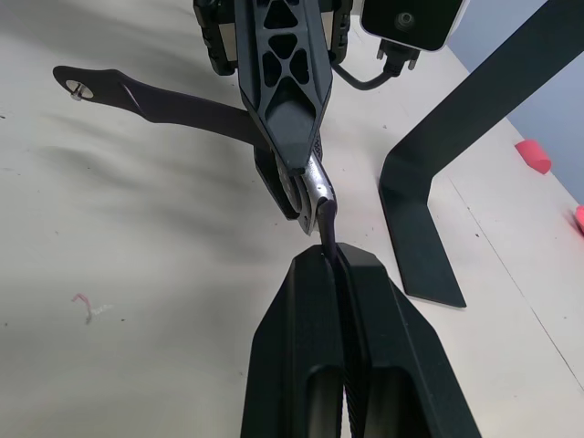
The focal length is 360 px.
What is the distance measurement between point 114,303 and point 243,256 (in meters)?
0.060

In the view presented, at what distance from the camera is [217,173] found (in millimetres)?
193

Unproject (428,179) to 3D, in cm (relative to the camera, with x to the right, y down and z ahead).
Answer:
(11.1, -3.3, 29.1)

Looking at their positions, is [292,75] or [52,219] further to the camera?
[52,219]

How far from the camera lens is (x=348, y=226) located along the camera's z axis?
0.230 metres

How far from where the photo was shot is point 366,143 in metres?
0.314

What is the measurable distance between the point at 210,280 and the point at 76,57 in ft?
0.465

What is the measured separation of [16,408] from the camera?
99mm

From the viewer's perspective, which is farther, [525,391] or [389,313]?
[525,391]

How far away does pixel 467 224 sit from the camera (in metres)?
0.328

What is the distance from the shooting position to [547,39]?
0.653ft

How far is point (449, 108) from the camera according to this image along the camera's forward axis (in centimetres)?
24.3

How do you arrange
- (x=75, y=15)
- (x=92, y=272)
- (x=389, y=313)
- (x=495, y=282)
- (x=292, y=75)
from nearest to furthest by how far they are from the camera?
(x=389, y=313) < (x=292, y=75) < (x=92, y=272) < (x=75, y=15) < (x=495, y=282)

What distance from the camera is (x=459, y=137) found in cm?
25.9

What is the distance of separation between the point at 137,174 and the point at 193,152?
36 mm

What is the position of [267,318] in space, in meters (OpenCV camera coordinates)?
(-0.005, 0.020, 0.072)

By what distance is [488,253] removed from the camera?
0.316 metres

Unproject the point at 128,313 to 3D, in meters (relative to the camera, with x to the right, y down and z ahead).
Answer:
(-0.059, 0.034, 0.129)

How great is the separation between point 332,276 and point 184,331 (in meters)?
0.081

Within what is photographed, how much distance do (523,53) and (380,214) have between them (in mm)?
129

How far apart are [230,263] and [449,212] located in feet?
0.769

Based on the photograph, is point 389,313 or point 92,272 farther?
point 92,272

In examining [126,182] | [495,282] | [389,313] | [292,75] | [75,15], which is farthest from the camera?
[495,282]
